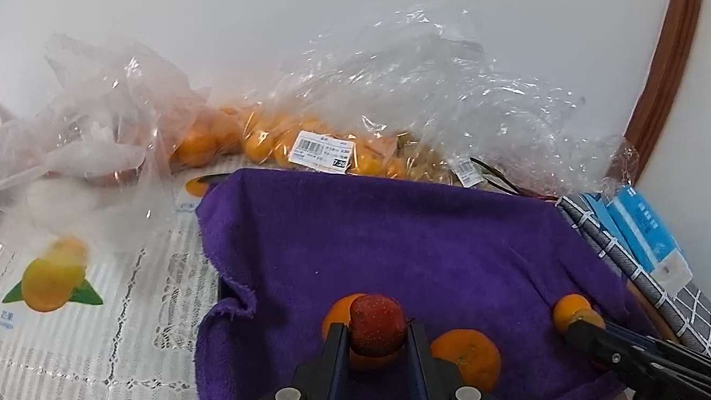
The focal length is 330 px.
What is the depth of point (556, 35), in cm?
37.1
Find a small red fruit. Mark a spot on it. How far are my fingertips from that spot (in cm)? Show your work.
Where the fingertips would meet: at (375, 334), depth ≈ 13.1 cm
Small red fruit: at (376, 326), depth ≈ 11.1 cm
Forward = object depth - fingertip depth = 11.1 - 13.1 = -2.0 cm
Right of the fingertips ≈ 0.1 cm
Down from the fingertips ≈ -0.8 cm
Total distance = sqrt(forward^2 + right^2 + down^2) = sqrt((-2.0)^2 + 0.1^2 + (-0.8)^2) = 2.2 cm
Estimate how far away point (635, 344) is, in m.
0.128
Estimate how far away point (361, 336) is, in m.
0.110
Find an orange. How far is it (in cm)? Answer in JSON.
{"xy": [468, 350], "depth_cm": 15.4}
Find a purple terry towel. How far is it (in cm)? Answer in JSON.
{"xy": [296, 241], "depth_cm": 22.4}
